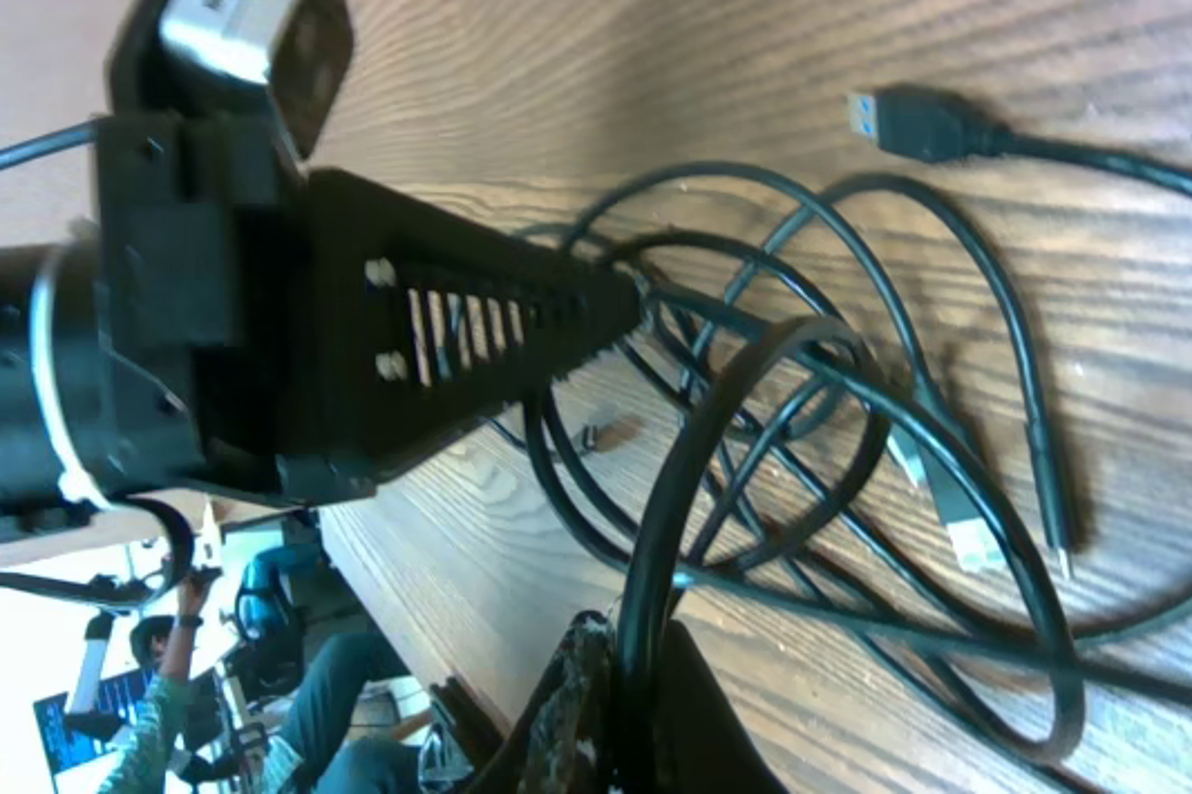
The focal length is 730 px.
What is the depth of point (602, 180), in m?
0.299
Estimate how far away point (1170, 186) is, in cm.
14.4
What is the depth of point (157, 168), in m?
0.124
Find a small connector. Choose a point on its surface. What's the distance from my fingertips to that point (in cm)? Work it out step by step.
Where the fingertips would meet: at (645, 654), depth ~ 9.5 cm
Small connector: at (924, 124), depth ~ 17.2 cm
Ahead = object depth - fingertip depth = 17.2 - 9.5 = 7.7 cm
Right of the fingertips ~ 6.6 cm
Down from the fingertips ~ -9.7 cm
Total distance = sqrt(ahead**2 + right**2 + down**2) = sqrt(7.7**2 + 6.6**2 + (-9.7)**2) = 14.0 cm
